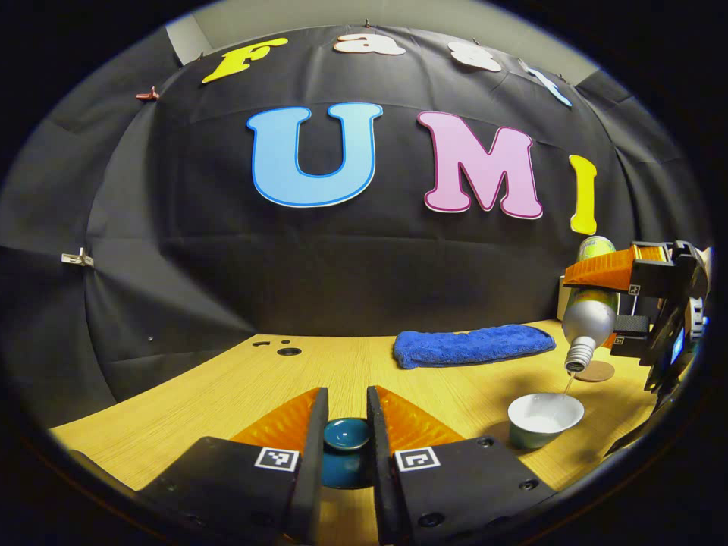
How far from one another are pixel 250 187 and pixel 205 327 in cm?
42.7

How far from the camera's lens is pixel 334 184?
507mm

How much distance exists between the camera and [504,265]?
0.580 m

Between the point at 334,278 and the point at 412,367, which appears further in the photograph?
the point at 334,278

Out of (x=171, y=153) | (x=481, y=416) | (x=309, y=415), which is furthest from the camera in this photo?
(x=171, y=153)

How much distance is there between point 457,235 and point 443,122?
1.114 feet

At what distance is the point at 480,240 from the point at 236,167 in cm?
63.2

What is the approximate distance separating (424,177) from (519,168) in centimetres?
29.3

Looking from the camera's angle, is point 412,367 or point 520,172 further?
point 520,172

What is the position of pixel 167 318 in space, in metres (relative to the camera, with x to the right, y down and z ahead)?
(-0.495, 0.129, 0.459)

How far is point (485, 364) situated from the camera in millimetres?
385

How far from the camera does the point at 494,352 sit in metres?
0.398

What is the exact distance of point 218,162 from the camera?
1.521 feet

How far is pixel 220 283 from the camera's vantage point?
0.544 meters

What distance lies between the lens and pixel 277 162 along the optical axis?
47.5 cm

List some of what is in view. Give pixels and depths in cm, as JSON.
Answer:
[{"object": "desk", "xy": [227, 402], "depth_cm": 23.2}, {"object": "teacup lid", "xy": [346, 434], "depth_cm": 9.1}]

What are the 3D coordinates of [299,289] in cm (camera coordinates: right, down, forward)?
(-15.6, 4.4, 57.0)

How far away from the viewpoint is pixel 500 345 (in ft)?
1.363
